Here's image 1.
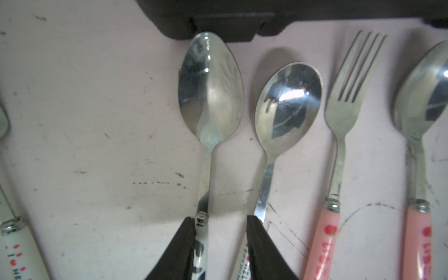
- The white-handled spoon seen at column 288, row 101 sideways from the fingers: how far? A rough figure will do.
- right 4 centimetres
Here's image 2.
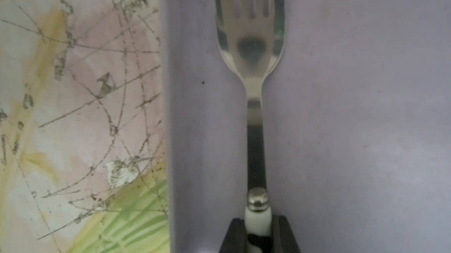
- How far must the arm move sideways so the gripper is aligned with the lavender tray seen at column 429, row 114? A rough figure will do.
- right 6 centimetres
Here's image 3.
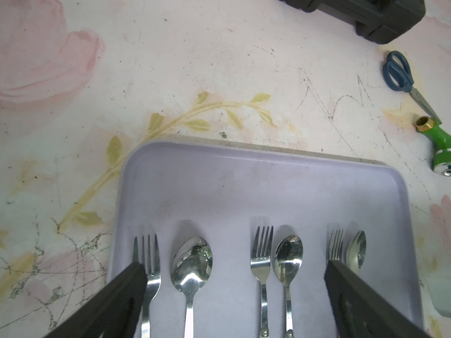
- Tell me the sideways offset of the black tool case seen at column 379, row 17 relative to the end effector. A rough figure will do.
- right 21 centimetres
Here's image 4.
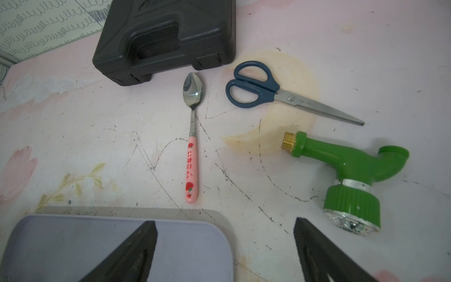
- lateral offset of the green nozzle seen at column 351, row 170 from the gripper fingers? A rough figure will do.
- right 12 centimetres
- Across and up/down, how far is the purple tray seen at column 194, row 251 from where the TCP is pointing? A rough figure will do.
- left 3 centimetres / down 10 centimetres
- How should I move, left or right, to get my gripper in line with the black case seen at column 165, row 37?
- left
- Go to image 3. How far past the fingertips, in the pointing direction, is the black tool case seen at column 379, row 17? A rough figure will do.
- about 28 centimetres
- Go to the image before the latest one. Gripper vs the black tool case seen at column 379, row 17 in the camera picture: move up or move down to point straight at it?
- up
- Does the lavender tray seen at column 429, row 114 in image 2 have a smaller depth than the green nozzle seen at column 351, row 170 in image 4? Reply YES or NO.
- YES
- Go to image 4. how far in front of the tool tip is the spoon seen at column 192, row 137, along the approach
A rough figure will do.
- about 14 centimetres
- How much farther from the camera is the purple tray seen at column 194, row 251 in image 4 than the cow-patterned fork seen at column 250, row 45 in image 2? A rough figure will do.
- 10 centimetres
